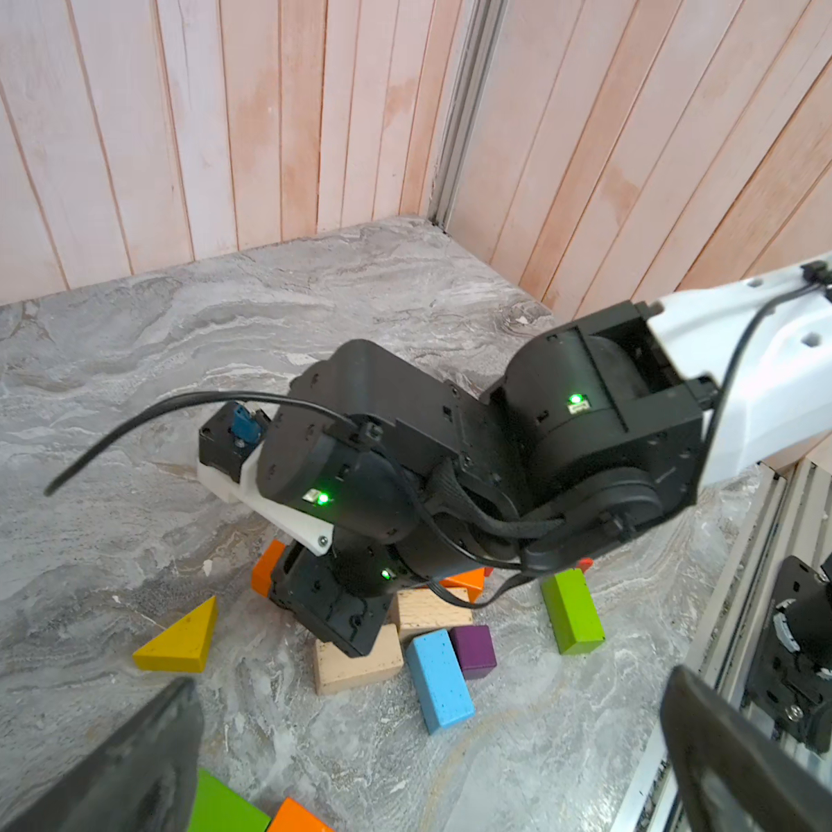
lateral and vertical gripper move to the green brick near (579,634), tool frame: right by 0.120 m, down by 0.222 m
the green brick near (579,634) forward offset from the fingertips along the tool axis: 0.202 m
